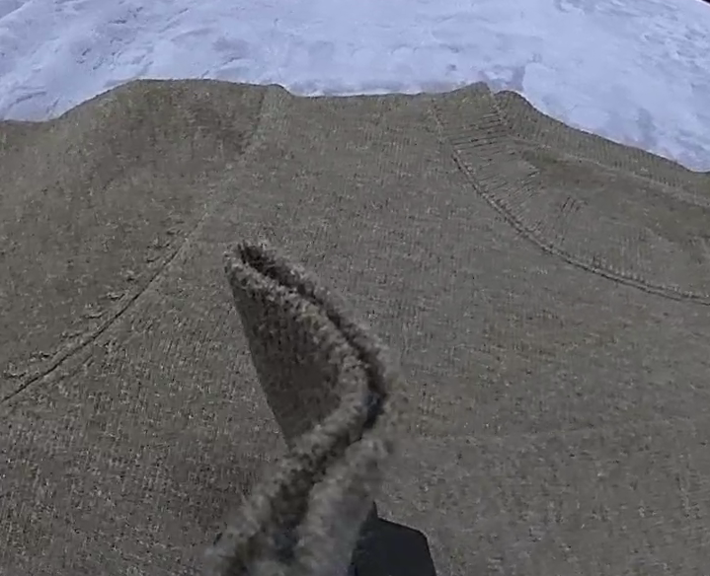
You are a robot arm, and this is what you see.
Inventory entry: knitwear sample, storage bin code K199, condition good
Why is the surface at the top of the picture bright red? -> It isn't red; the surface at the top is a pale bluish white.
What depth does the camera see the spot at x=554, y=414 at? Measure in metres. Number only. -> 0.177
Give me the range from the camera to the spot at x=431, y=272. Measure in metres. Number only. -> 0.205
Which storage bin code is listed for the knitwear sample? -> K199
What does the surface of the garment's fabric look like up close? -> It has a fine knitted texture with a flecked, heathered look.
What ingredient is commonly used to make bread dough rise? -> Yeast
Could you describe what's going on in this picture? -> A grayish-brown knit garment is spread out across most of the view, with a curved seam on the left and a neckline on the right. A folded piece of similar fabric sticks up in the foreground, with a dark object just below it. A pale, wrinkled-looking surface shows along the top.
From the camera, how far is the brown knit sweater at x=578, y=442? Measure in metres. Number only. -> 0.172
